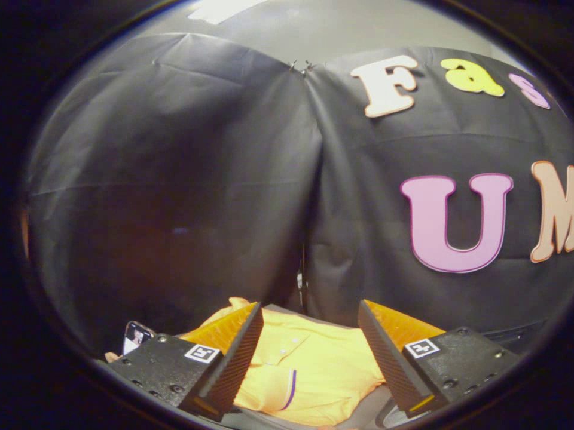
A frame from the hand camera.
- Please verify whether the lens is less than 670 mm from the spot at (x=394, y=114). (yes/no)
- yes
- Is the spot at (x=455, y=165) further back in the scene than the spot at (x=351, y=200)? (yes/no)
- no
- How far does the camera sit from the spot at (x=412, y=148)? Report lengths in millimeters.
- 369 mm
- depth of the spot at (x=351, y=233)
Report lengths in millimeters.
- 491 mm
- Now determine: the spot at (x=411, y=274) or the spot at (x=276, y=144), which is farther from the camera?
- the spot at (x=276, y=144)
